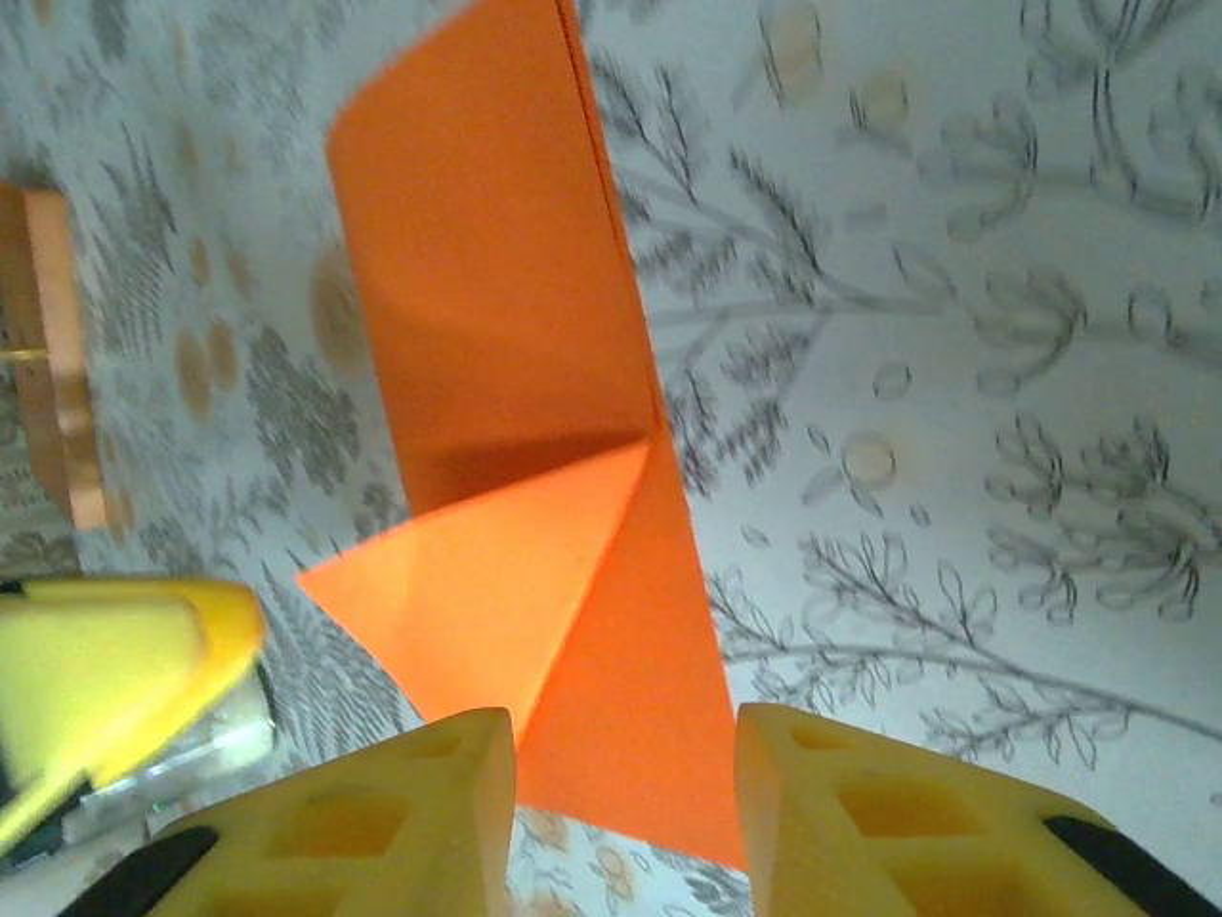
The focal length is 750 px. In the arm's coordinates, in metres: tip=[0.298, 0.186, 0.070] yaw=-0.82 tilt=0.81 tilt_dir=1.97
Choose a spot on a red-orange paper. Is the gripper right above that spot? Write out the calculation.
Red-orange paper: pixel (537, 593)
Spot straight below the gripper: (840, 613)
Error right in the image ≈ -0.072 m
Error up in the image ≈ -0.012 m (as if seen from straight overhead; perspective puts the point's pixel above the landing spot)
Image right, in the arm's axes = (cos(yaw), sin(yaw)) = (cos(-0.82), sin(-0.82)) = (0.682, -0.731)
Image up, in the arm's axes = (-sin(yaw), cos(yaw)) = (0.731, 0.682)
Move = error right * image right + error up * image up = -0.072 * (0.682, -0.731) + (-0.012) * (0.731, 0.682) = (-0.058, 0.044) m
New position = tip + move = (0.298, 0.186) + (-0.058, 0.044) = (0.240, 0.230) m
Length of the move = sqrt((-0.058)^2 + 0.044^2) = 0.073 m
Lined up (within 0.02 m)? 0.073 >= 0.02, so no
